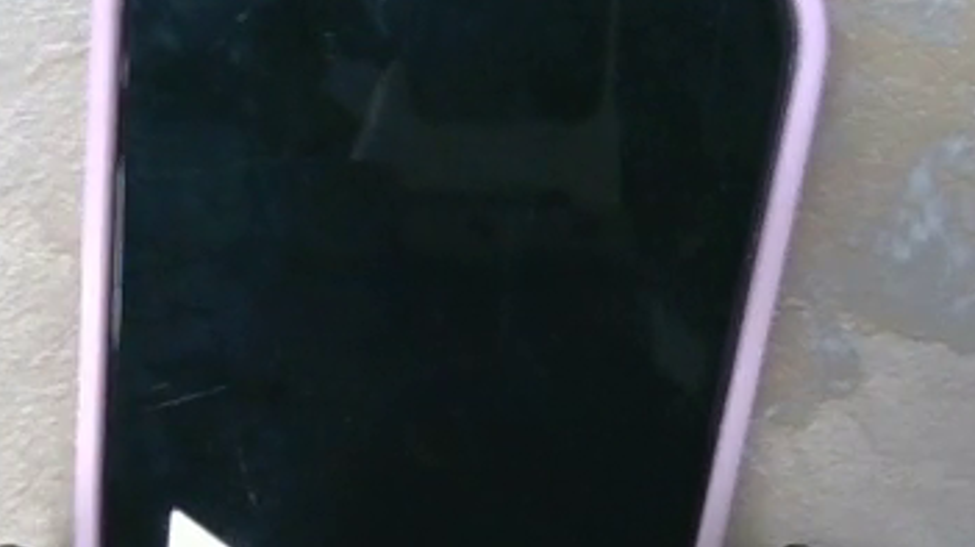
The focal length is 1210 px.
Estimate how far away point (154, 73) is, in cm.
12.6
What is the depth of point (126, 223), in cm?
13.1
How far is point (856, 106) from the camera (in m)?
0.134
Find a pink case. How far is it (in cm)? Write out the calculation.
Pixel: (437, 453)
Edges: (79, 420), (732, 505)
Apparent size = √((732 − 79)² + (505 − 420)²) = 659 px
Physical size ≈ 7.6 cm
Distance = focal length × physical size / apparent size = 1210 × 7.6 / 659 = 14.0 cm
